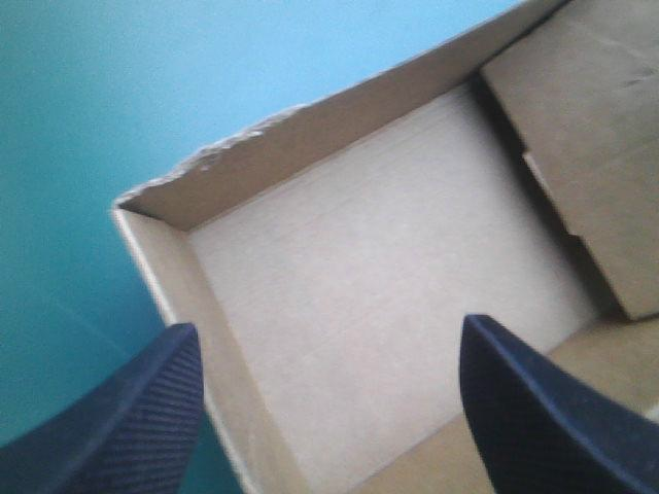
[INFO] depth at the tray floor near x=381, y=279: 32 cm
